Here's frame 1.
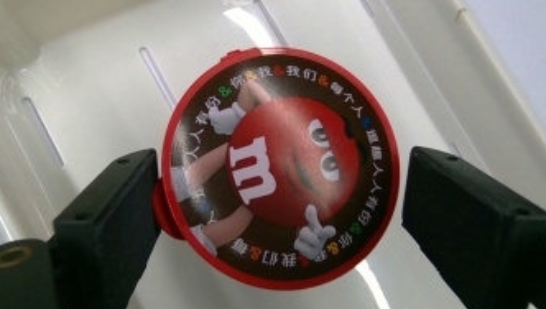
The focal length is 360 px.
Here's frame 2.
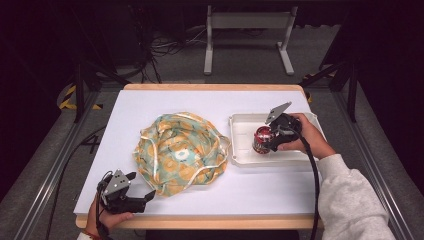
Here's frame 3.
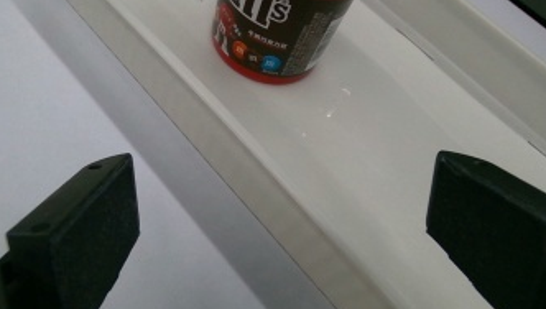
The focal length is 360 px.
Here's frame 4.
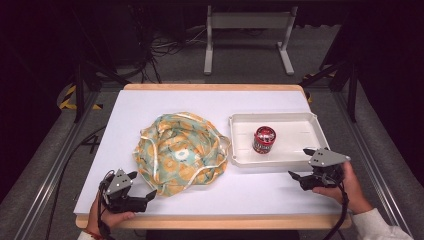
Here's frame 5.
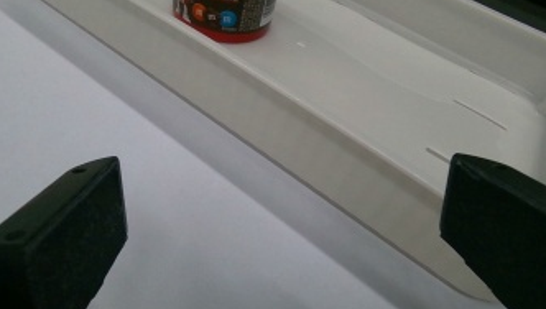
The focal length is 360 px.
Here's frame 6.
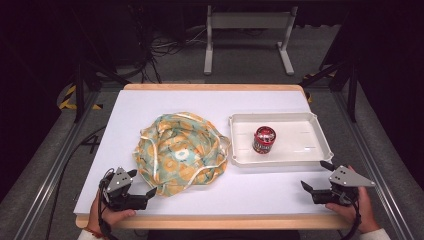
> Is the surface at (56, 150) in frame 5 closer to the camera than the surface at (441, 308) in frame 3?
Yes.
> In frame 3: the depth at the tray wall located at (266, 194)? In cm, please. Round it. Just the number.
14
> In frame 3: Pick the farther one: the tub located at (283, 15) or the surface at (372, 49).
surface at (372, 49)
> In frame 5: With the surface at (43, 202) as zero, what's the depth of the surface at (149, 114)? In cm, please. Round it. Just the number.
10
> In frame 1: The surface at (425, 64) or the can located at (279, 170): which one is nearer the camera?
can located at (279, 170)
